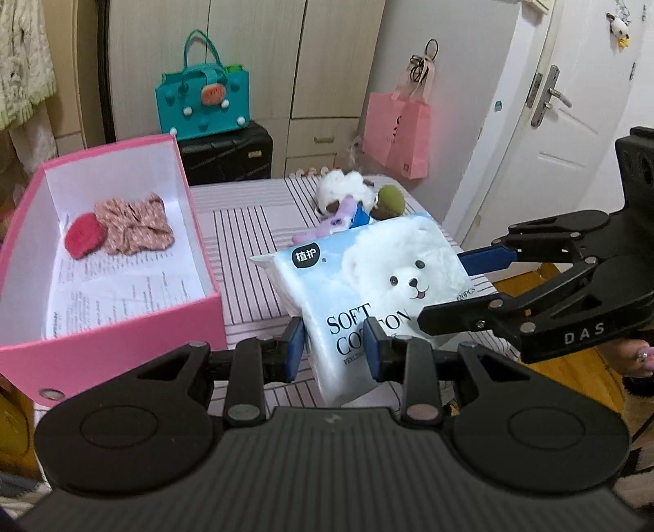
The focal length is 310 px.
What is the direct line distance between the surface at x=558, y=219 and the pink box near x=122, y=348? Tell me briefly.
324 millimeters or so.
Which is nearer to us in this shot, the pink box near x=122, y=348 or the pink paper bag near x=396, y=131? Tell me briefly.
The pink box, I think.
how far away is the black suitcase near x=229, y=155 from the camera in this shot
Tell me briefly.
925 millimeters, roughly.
Tell me how far it is between the floral cloth near x=135, y=225 and the pink paper bag near x=396, y=131. Tell me briefly.
939 millimeters
How far away does the teal handbag near x=204, y=102 sit from the point where this was shot? Answer in a sentence.
I'd estimate 786 millimeters.
Please estimate how far the black suitcase near x=229, y=155 lies from the white door near x=572, y=122. Answer in a sentence.
That's roughly 1260 millimeters.
